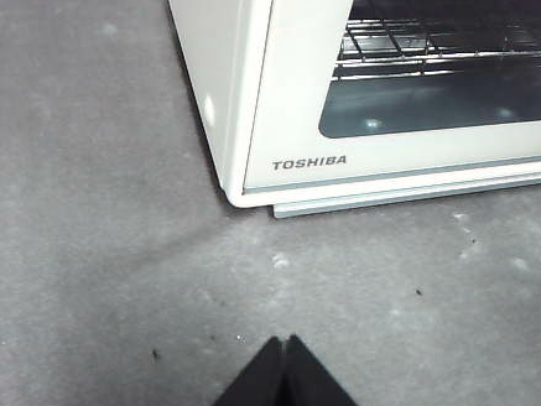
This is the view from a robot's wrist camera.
Question: Compared with the spot at (112, 99), is the spot at (208, 286) farther from the camera? (yes/no)
Answer: No.

Question: What's the camera's distance to the spot at (289, 99)? A rough figure will do.
Answer: 25 cm.

Question: From the camera, how far is the spot at (519, 317)? A rough figure will do.
Answer: 31 cm.

Question: What's the range from the camera to the spot at (102, 264)? A rough figure will do.
Answer: 30 cm.

Question: Camera distance of the spot at (508, 349)? A rough figure will do.
Answer: 30 cm.

Question: What depth would a depth sensor at the camera report for the spot at (473, 284)? A rough figure will do.
Answer: 32 cm.

